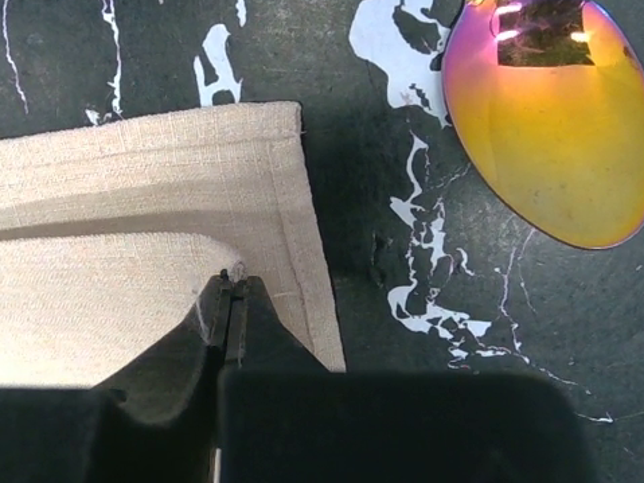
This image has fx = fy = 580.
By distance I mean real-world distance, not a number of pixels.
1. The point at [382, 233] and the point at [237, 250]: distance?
4.5 cm
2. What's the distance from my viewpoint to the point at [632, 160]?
13.5 cm
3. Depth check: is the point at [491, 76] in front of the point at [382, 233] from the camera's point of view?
yes
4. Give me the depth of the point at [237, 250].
18.1 cm
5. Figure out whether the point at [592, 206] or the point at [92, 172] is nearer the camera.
the point at [592, 206]
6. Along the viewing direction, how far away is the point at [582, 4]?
13.6 cm
